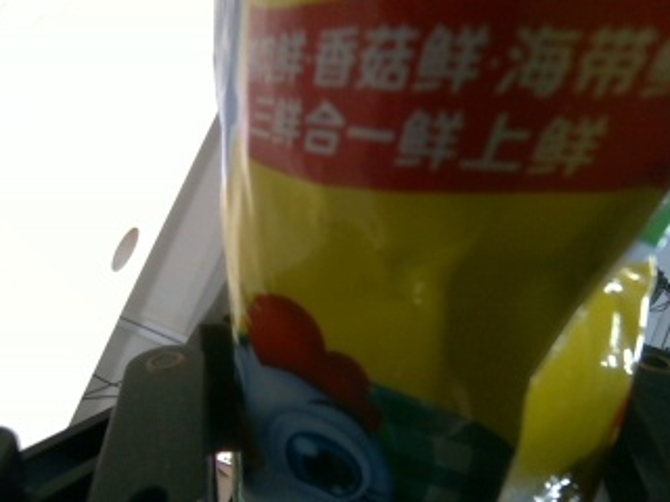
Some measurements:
Q: Which is nearer to us in this shot, the surface at <65, 369> or the surface at <141, 124>?
a: the surface at <65, 369> b: the surface at <141, 124>
A: b
Q: Which is nearer to us in this shot, the surface at <338, 160> or the surface at <9, 78>?
a: the surface at <9, 78> b: the surface at <338, 160>
A: b
Q: Which is nearer to us in this shot, the surface at <300, 421> or the surface at <47, 30>?
a: the surface at <300, 421> b: the surface at <47, 30>
A: a
Q: Determine whether the surface at <72, 415> is positioned at a distance of less than 20 centimeters from the camera.
a: Yes b: No
A: b
